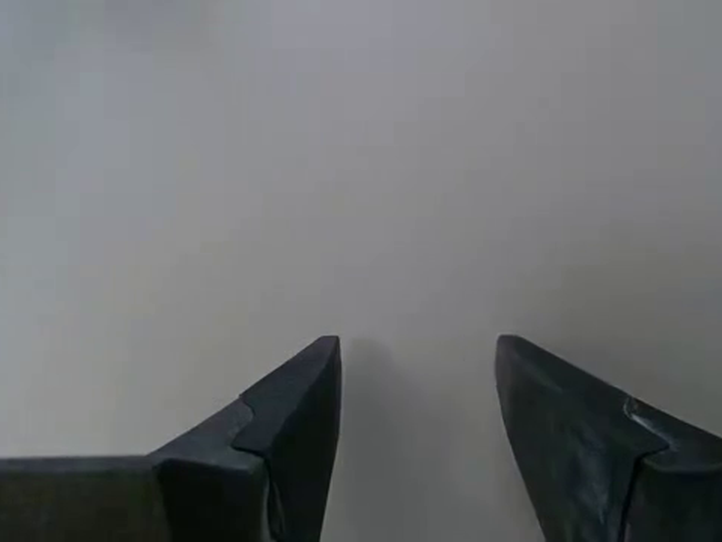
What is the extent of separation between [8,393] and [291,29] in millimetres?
137

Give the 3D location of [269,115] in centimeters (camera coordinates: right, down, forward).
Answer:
(-2.7, -4.7, 14.8)

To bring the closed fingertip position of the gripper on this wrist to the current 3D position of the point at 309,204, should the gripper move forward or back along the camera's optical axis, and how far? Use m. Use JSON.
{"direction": "forward", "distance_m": 0.025}

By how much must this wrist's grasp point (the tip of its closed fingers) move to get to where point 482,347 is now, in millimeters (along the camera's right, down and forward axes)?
(15, -3, 0)

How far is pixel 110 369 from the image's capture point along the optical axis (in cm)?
13.2

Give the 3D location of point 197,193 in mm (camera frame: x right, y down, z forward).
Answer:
(-48, -23, 145)

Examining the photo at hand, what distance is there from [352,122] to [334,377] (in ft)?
0.254

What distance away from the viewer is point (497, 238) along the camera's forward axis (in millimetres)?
117

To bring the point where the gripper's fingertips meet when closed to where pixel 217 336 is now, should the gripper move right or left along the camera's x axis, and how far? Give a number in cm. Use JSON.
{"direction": "left", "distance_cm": 5.0}

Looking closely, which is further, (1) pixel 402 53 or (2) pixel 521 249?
(1) pixel 402 53

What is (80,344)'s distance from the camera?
13.7 cm

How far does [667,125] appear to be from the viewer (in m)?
0.116

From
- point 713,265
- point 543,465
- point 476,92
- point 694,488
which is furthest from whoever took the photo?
point 476,92

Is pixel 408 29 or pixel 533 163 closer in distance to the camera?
pixel 533 163

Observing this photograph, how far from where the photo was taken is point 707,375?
0.316 feet

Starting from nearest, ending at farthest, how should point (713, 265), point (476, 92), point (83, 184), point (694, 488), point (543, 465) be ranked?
point (694, 488), point (543, 465), point (713, 265), point (476, 92), point (83, 184)

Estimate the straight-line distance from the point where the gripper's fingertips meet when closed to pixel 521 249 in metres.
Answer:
0.036

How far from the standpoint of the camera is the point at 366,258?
0.124 meters

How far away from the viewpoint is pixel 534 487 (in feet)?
0.281

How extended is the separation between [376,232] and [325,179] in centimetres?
2.3

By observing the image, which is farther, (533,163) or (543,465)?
(533,163)

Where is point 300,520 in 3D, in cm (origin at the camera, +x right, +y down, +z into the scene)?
(-0.9, 3.8, 7.4)

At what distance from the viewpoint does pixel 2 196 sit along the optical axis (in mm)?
165

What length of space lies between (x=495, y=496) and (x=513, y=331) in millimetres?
35

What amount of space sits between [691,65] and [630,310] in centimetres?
6.7

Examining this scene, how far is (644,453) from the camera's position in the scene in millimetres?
57
